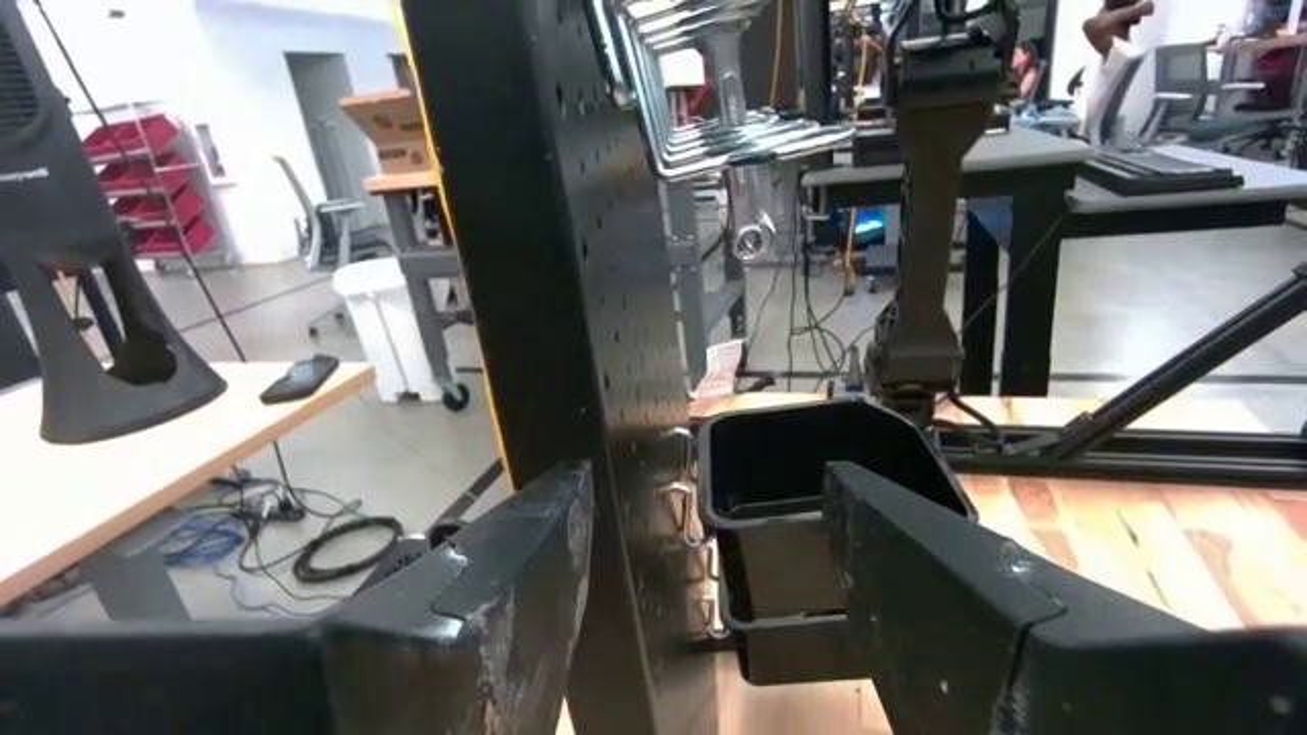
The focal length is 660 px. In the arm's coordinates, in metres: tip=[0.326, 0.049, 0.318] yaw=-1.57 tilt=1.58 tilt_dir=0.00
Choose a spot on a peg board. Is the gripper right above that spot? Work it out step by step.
Peg board: pixel (542, 307)
Spot straight below the gripper: below the image
Error right in the image: about -0.036 m
Error up in the image: about 0.056 m
Image right, in the arm's axes = (cos(yaw), sin(yaw)) = (cos(-1.57), sin(-1.57)) = (0.001, -1.000)
Image up, in the arm's axes = (-sin(yaw), cos(yaw)) = (1.000, 0.001)
Move = error right * image right + error up * image up = -0.036 * (0.001, -1.000) + 0.056 * (1.000, 0.001) = (0.056, 0.036) m
Goal = tip + move = (0.326, 0.049) + (0.056, 0.036) = (0.382, 0.085) m
Length of the move = sqrt(0.056^2 + 0.036^2) = 0.067 m
Lined up (within 0.02 m)? 0.067 >= 0.02, so no
